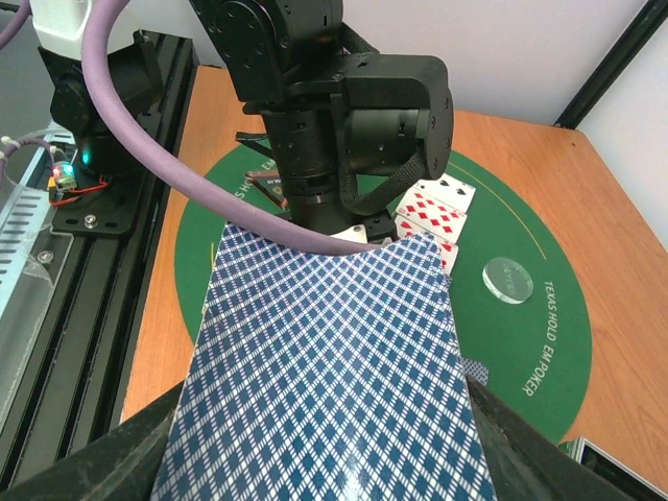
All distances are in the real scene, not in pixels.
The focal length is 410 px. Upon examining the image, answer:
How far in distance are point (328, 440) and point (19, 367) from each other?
13.73 inches

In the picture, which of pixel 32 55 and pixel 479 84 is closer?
pixel 32 55

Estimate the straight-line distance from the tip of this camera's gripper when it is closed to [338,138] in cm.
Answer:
19.0

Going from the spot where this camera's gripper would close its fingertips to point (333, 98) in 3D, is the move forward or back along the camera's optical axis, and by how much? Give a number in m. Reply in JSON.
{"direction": "forward", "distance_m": 0.148}

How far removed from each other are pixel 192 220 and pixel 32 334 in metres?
0.174

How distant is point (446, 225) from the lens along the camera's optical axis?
518 millimetres

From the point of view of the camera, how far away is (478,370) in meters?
0.401

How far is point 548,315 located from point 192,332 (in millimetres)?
390

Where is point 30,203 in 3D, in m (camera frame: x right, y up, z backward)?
(-0.302, 0.046, -0.403)

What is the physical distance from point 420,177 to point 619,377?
37.8cm

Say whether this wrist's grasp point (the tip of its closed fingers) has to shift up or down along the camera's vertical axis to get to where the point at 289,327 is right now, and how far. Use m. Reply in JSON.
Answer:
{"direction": "up", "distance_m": 0.017}

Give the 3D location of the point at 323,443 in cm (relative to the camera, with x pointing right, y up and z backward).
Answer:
(-0.2, -3.3, -7.0)

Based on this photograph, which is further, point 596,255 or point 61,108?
point 596,255

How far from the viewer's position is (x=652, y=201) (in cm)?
64.9

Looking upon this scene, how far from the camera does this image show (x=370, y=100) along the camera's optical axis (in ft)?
0.779

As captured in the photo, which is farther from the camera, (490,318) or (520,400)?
(490,318)

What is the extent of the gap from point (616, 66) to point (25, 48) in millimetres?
933

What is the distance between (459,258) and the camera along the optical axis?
19.41 inches

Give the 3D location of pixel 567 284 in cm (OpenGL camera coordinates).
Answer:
(29.4, -4.5, -51.1)

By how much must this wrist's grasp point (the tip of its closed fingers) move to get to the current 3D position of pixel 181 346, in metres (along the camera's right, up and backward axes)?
(-0.135, -0.052, -0.260)

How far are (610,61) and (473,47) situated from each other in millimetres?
255

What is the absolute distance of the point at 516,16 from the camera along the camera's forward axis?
664mm

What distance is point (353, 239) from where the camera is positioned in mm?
313

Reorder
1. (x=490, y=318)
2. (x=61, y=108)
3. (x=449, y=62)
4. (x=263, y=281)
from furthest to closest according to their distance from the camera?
(x=449, y=62) > (x=490, y=318) > (x=61, y=108) > (x=263, y=281)

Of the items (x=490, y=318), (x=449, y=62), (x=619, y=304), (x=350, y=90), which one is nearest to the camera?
(x=350, y=90)

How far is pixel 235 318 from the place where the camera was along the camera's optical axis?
8.2 centimetres

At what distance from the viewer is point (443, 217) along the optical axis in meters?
0.526
